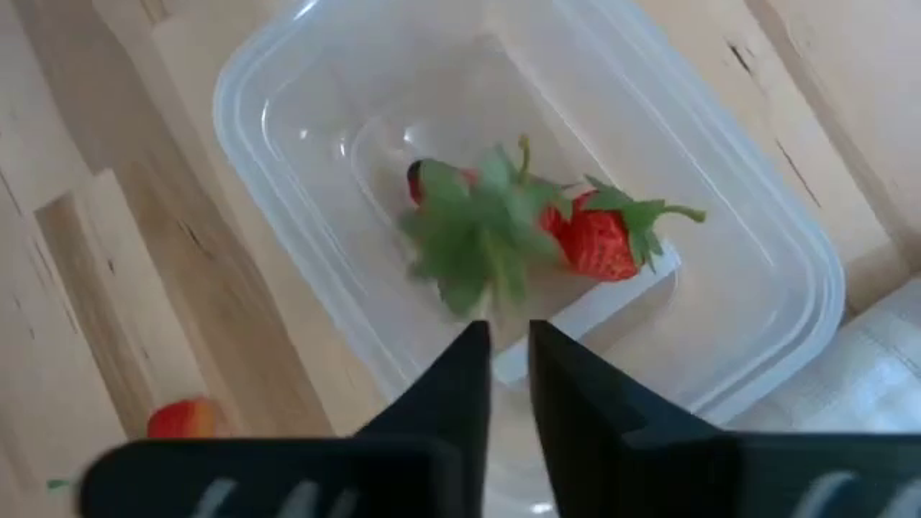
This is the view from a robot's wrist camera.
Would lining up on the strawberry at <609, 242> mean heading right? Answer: Yes.
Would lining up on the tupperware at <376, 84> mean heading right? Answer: No.
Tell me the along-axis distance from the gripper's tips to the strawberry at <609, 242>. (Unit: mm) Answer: 48 mm.
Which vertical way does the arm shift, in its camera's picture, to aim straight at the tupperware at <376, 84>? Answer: Up.
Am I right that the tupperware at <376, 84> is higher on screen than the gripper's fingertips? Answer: Yes.
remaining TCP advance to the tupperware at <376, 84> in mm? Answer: 112 mm.
